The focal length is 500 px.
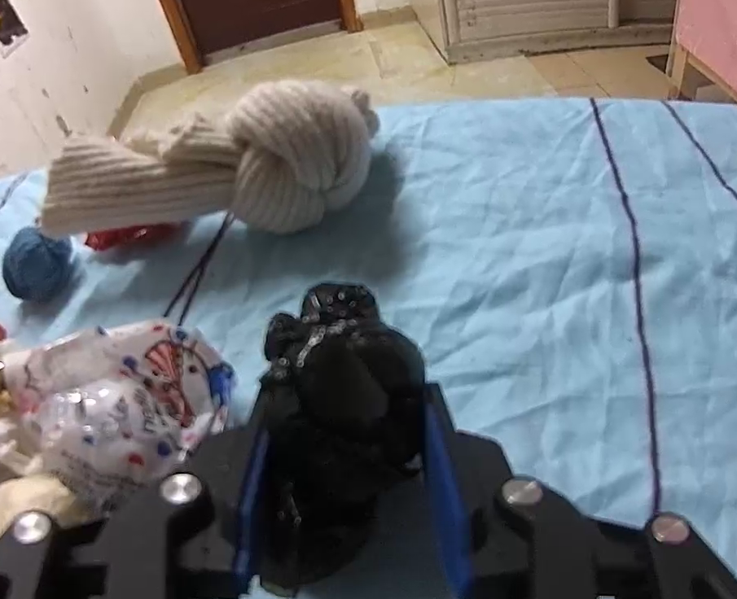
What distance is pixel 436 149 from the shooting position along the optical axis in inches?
8.47

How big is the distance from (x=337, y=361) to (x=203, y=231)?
5.26 inches

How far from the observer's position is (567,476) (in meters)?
0.122

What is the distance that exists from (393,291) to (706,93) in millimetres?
1726

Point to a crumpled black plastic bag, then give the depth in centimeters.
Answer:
[341,401], 10.2 centimeters

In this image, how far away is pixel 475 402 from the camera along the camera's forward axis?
142 mm

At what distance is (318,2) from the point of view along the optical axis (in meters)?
2.137

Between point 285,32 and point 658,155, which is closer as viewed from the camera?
point 658,155

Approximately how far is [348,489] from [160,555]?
4.8 centimetres

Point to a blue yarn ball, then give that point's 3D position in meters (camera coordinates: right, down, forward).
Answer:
(40,263), at (-0.150, -0.015, 0.194)

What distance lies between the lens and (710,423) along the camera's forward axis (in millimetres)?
120

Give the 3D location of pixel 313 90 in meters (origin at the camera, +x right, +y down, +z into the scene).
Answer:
(-0.020, -0.075, 0.169)

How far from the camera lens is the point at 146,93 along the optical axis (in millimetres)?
2258

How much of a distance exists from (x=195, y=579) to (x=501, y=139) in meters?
0.205

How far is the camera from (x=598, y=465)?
0.399 feet

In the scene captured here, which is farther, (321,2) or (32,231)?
(321,2)

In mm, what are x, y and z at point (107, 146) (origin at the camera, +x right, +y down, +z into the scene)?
(-107, -62, 178)

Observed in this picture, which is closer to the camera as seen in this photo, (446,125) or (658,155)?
(658,155)

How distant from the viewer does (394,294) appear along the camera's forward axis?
0.172m
